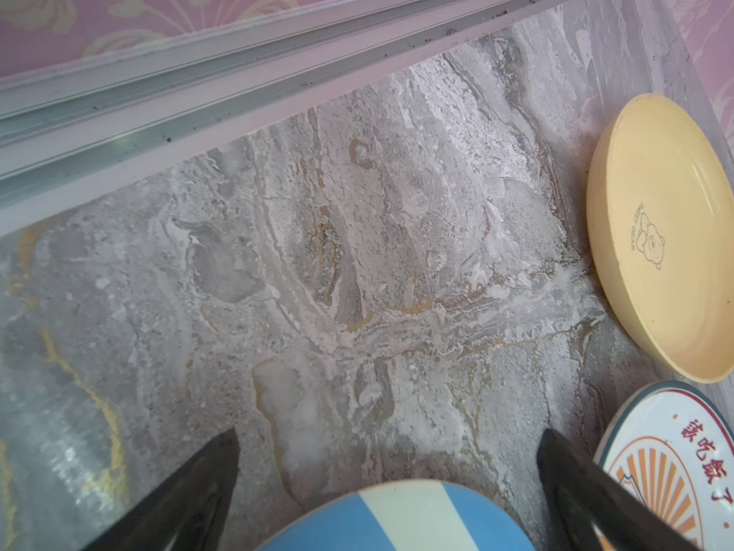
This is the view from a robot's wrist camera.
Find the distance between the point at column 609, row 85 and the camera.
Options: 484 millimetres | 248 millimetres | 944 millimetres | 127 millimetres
248 millimetres
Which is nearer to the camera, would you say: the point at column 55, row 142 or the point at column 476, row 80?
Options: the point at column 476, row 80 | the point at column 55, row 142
the point at column 55, row 142
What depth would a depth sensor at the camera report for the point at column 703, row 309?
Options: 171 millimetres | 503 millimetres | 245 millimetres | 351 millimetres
245 millimetres
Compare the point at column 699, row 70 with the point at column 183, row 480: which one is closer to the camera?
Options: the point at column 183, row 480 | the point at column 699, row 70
the point at column 183, row 480
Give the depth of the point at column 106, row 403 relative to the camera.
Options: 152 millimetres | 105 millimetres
105 millimetres
